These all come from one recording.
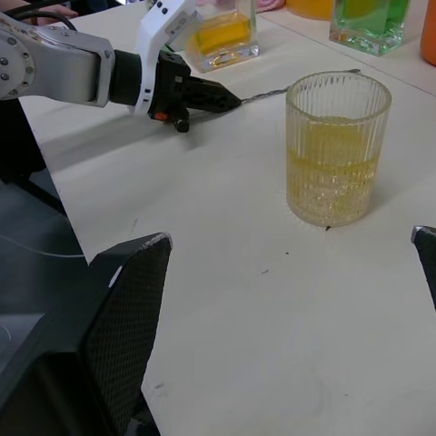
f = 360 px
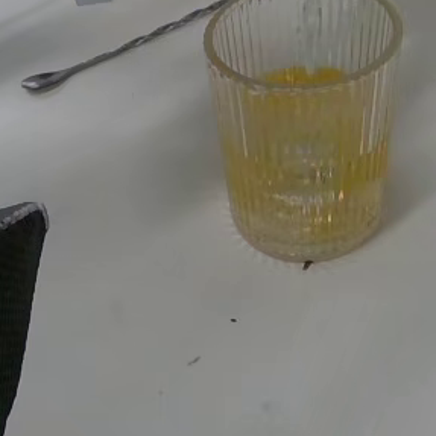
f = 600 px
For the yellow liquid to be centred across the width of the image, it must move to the left.
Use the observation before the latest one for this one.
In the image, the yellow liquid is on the right.
